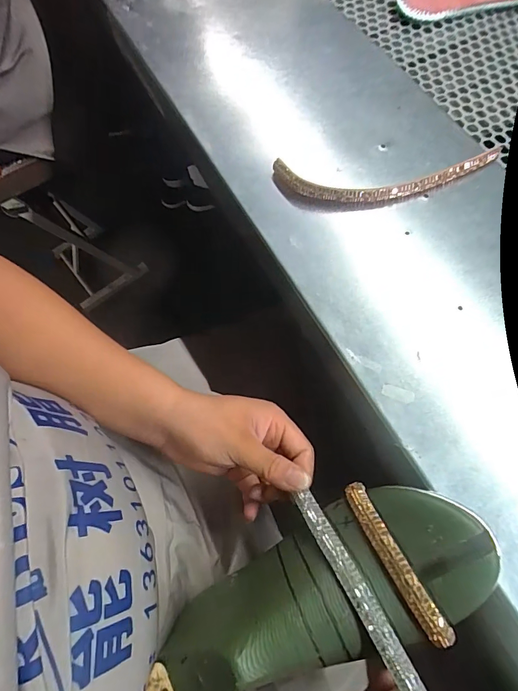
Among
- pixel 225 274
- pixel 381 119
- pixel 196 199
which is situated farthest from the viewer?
pixel 225 274

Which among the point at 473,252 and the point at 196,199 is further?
the point at 196,199

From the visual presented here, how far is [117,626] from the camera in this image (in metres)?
0.215

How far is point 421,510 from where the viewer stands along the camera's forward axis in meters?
0.246

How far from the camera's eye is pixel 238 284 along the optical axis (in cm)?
145.4

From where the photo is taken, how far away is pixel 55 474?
22.0 centimetres

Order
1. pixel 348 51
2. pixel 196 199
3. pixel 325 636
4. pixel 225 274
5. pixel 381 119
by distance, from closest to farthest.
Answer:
pixel 325 636 < pixel 381 119 < pixel 348 51 < pixel 196 199 < pixel 225 274

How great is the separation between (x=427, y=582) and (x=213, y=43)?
54.1 centimetres

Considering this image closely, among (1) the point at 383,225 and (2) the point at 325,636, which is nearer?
(2) the point at 325,636

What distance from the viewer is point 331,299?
31.4cm

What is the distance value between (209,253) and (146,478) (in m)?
1.158

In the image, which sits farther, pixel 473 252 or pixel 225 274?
pixel 225 274

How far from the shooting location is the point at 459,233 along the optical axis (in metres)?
0.332

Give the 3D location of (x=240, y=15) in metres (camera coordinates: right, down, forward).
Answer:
(-0.022, -0.398, 0.464)

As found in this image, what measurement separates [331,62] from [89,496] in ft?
1.559

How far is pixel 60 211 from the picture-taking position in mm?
1141

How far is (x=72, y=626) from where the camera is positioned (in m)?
0.194

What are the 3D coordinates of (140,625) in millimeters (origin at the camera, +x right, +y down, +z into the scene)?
(-72, 168, 232)

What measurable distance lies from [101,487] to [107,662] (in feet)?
0.297

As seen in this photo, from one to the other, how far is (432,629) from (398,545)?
0.045 metres

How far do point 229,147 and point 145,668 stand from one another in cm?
41.6

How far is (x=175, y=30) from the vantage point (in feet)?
1.466

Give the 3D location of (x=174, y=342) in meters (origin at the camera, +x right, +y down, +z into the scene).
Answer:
(-0.104, -0.005, 0.474)
